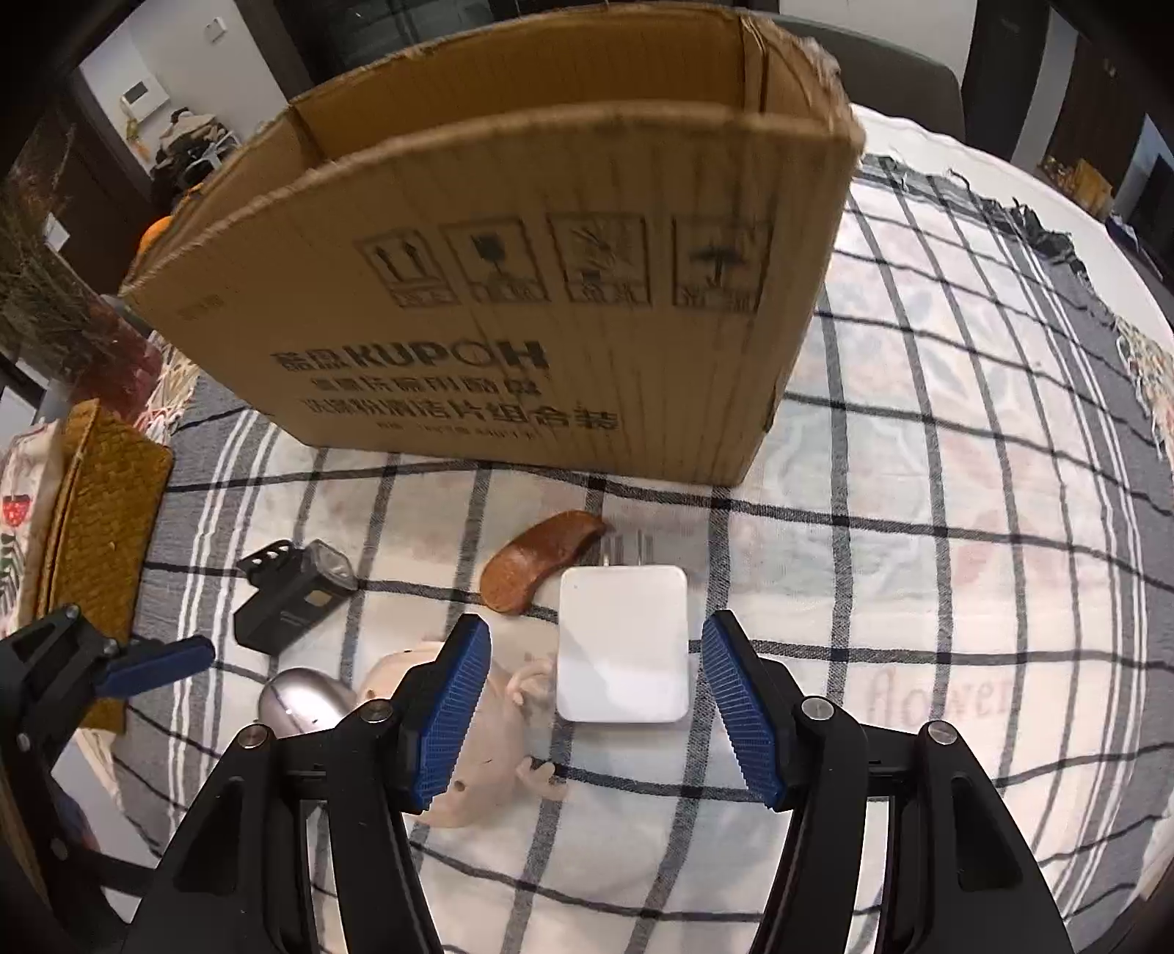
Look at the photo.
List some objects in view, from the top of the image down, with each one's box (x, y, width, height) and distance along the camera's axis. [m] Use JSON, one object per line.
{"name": "brown cardboard box", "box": [123, 4, 740, 480], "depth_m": 0.070}
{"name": "white power adapter", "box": [556, 538, 133, 185], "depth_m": 0.144}
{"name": "black bicycle light", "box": [233, 539, 124, 117], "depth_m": 0.164}
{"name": "pink pig toy", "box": [357, 641, 208, 187], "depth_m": 0.127}
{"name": "silver computer mouse", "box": [258, 668, 98, 70], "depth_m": 0.145}

